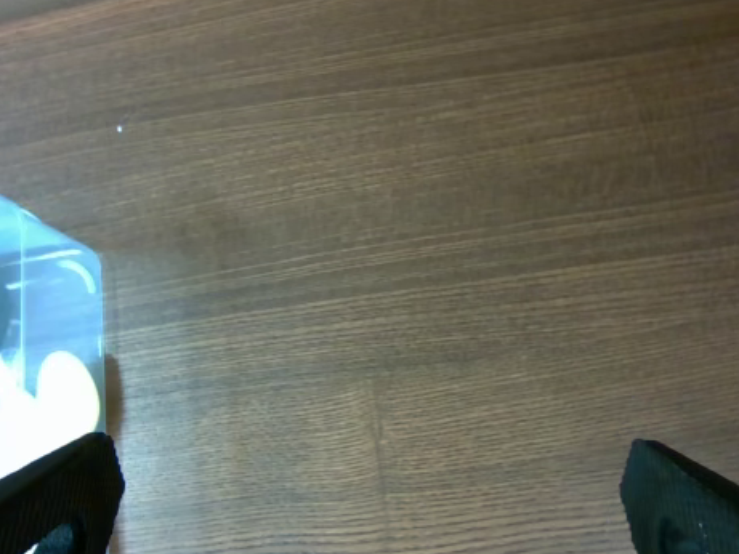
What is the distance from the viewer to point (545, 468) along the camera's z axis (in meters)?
0.244

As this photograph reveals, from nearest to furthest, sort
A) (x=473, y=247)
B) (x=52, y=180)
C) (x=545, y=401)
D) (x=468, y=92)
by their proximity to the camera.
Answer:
(x=545, y=401), (x=473, y=247), (x=468, y=92), (x=52, y=180)

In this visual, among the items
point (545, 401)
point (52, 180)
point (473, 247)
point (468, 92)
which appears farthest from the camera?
point (52, 180)

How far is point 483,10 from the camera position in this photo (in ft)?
1.008

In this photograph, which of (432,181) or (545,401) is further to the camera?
(432,181)

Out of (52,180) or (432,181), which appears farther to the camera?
(52,180)

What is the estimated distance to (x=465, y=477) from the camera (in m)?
0.247

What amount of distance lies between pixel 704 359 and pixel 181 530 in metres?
0.268

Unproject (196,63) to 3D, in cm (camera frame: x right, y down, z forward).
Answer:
(-10.9, -13.5, 32.4)

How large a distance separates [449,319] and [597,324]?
0.072 m

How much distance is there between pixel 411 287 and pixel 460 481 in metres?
0.098

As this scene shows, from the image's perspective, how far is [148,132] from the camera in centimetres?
31.6

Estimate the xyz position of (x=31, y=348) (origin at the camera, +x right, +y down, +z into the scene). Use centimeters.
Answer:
(-19.1, 4.0, 29.2)

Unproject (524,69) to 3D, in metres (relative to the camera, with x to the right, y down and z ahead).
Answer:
(0.089, -0.119, 0.295)

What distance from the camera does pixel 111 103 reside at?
1.068ft

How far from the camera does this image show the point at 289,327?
27.6cm

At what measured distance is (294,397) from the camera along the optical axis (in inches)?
10.50

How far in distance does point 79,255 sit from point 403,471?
21.9 centimetres

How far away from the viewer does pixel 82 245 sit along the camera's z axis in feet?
0.993

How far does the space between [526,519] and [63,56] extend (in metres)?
0.389

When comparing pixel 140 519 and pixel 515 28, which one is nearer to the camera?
pixel 140 519

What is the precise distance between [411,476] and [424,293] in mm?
90

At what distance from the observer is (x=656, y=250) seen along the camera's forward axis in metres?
0.261
